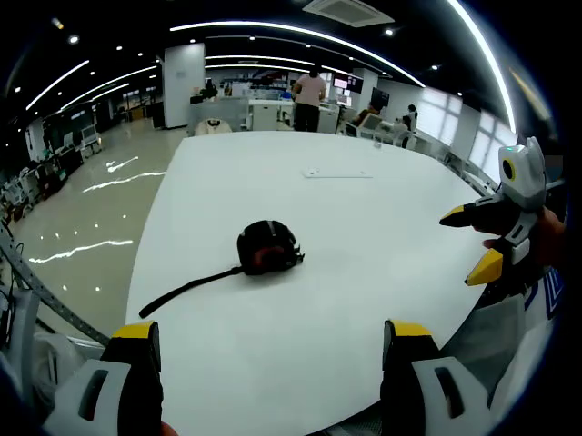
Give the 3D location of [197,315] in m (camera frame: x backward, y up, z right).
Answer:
(-0.245, -0.126, -0.116)

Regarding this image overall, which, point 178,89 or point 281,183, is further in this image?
point 178,89

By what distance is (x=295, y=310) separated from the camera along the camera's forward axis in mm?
268

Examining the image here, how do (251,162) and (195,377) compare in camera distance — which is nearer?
(195,377)

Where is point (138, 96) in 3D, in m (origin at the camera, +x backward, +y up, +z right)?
(-3.862, 4.239, -4.445)

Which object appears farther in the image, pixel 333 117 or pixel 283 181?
pixel 333 117

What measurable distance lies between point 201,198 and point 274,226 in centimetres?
27.2

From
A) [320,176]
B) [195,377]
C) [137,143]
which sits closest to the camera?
[195,377]

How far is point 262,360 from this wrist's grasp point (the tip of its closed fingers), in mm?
146

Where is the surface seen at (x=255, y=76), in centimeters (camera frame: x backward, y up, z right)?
(-485.2, 496.7, -70.9)

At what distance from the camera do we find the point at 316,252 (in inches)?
14.09

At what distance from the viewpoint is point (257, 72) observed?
4756 millimetres

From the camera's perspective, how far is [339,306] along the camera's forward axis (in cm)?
27.5

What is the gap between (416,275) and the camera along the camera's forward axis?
0.325 meters

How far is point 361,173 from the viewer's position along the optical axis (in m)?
0.681

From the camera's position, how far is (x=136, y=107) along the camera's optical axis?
13.415ft

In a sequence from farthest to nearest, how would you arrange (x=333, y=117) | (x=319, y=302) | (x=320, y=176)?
(x=333, y=117)
(x=320, y=176)
(x=319, y=302)

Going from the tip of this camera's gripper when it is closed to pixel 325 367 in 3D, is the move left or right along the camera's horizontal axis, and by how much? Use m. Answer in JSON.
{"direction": "right", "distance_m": 0.059}

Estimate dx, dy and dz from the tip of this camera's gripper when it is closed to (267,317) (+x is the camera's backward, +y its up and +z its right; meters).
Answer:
(-0.141, -0.067, -0.018)

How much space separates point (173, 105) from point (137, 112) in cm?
169.8

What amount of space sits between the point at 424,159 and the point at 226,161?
5.039 ft

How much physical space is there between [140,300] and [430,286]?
21.67 inches

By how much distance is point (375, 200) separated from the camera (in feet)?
1.742

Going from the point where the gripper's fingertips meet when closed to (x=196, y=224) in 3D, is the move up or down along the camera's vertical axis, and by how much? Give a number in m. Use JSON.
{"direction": "up", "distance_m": 0.068}

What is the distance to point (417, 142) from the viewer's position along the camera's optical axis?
3918 mm

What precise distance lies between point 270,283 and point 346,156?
728mm

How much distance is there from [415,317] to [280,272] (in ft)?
0.860
